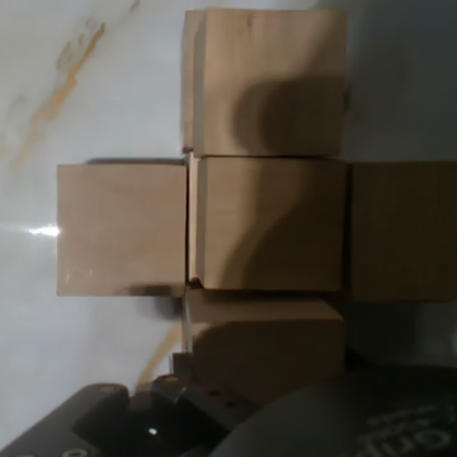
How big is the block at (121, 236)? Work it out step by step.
Real span ≈ 5.7 cm
Edges: (121, 165), (121, 295)
Span in pixels = 295 − 165 = 130 px
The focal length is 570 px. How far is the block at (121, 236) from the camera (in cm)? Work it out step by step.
Distance from the camera = focal length × real span ÷ span in pixels = 570 × 5.7 ÷ 130 = 25.0 cm
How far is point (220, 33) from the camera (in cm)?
19.8
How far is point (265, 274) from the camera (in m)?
0.21
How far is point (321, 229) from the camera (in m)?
0.21
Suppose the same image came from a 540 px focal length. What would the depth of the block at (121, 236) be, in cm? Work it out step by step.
Distance from the camera = focal length × real span ÷ span in pixels = 540 × 5.7 ÷ 130 = 23.7 cm
